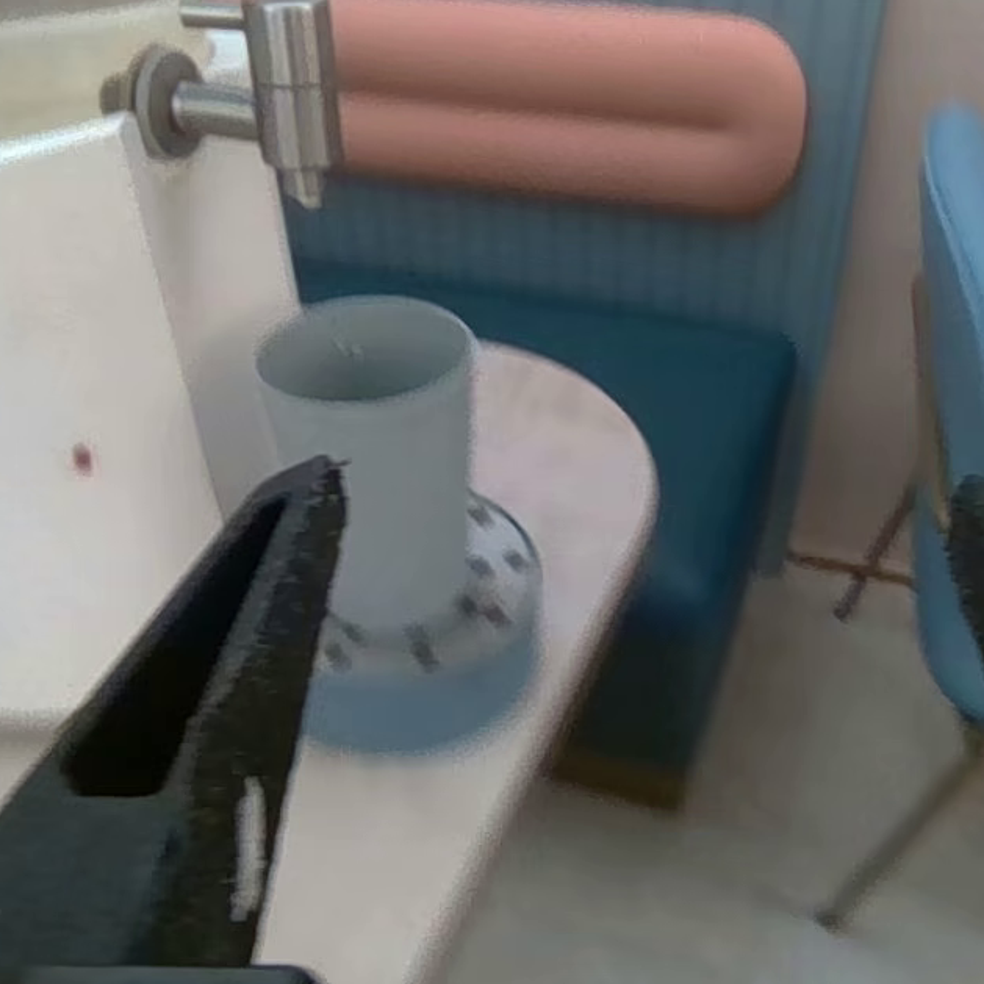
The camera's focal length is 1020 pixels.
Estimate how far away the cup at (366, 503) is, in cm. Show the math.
Real size ≈ 13.5 cm
Edges: (366, 298), (366, 628)
Size in the image = 628 - 298 = 330 px
Depth = focal length × real size / size in the image = 1020 × 13.5 / 330 = 41.7 cm
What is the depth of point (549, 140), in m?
1.266
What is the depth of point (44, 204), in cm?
32.5
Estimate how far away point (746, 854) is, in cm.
131.0
